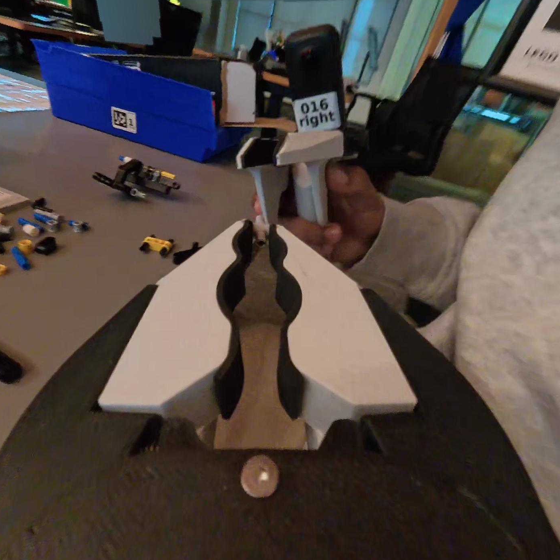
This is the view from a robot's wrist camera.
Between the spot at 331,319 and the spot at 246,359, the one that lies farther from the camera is the spot at 246,359.
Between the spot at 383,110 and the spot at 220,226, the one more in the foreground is the spot at 220,226.
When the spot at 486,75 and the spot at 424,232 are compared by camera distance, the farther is the spot at 486,75.
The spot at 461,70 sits 190.4 centimetres from the camera.
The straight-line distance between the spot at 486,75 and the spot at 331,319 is 67.7 centimetres.
